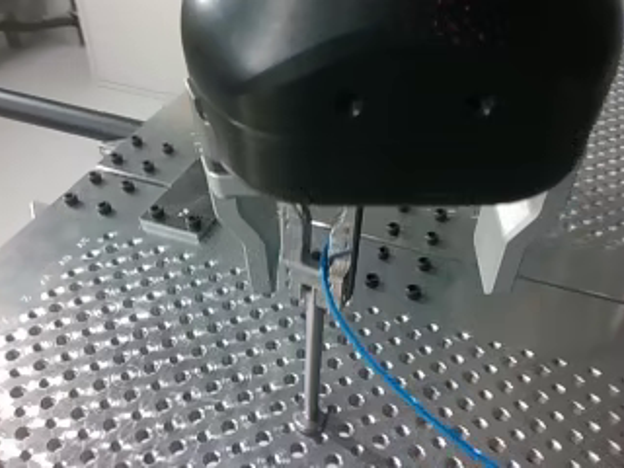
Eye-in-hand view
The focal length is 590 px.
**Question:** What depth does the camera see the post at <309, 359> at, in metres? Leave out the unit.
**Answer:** 0.288

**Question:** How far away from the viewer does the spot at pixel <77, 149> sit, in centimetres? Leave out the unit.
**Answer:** 180.9

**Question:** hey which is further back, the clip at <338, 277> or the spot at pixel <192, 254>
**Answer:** spot at pixel <192, 254>

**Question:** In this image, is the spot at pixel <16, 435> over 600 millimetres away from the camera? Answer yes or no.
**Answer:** No

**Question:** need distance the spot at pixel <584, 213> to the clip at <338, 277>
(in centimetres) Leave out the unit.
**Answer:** 31.4

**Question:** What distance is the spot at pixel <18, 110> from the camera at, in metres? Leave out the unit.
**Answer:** 0.638

